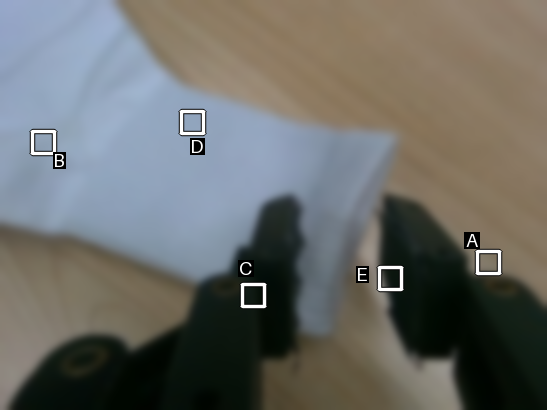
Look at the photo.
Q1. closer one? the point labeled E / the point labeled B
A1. point labeled E

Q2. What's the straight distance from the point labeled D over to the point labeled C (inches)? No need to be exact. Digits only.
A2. 4

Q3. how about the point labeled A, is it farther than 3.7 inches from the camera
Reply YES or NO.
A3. YES.

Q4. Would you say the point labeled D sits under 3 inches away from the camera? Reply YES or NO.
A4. NO.

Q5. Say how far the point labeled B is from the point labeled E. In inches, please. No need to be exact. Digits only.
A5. 6

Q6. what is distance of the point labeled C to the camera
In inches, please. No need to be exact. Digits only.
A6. 3

